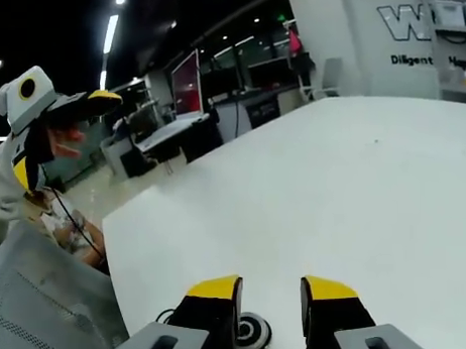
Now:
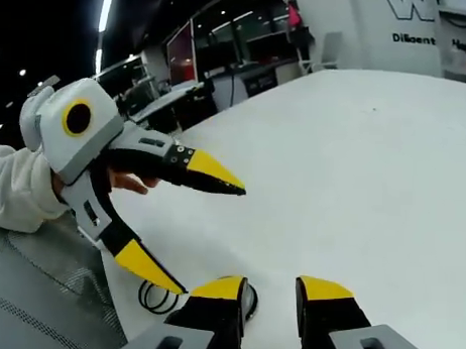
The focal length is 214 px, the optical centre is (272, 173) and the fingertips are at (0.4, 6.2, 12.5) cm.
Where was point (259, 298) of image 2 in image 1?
[271, 329]
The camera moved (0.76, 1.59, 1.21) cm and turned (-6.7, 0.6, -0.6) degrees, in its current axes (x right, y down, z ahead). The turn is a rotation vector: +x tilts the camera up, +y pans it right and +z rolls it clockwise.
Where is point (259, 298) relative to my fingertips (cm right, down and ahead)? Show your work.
In image 1: (271, 329)
Lens distortion: too large to triangulate
Estimated depth ~ 16.0 cm
Right of the camera ~ -1.1 cm
Down from the camera ~ 10.7 cm
Offset = (right, down, depth) - fingertips = (-1.1, 10.7, 16.0) - (0.4, 6.2, 12.5) = (-1.5, 4.5, 3.5) cm
Would closing now pinch that exact spot? no
